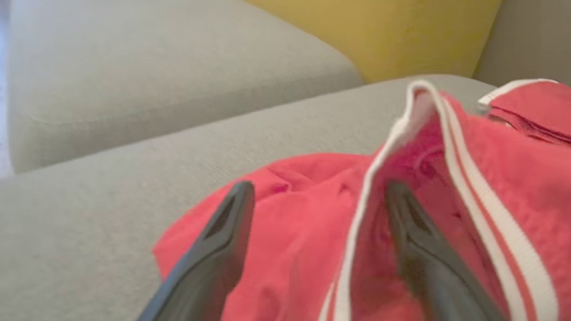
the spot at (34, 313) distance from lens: 17.5 centimetres
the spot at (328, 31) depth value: 76.2 centimetres
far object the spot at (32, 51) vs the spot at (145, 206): The spot at (32, 51)
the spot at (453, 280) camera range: 6.8 centimetres
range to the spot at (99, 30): 61.8 centimetres
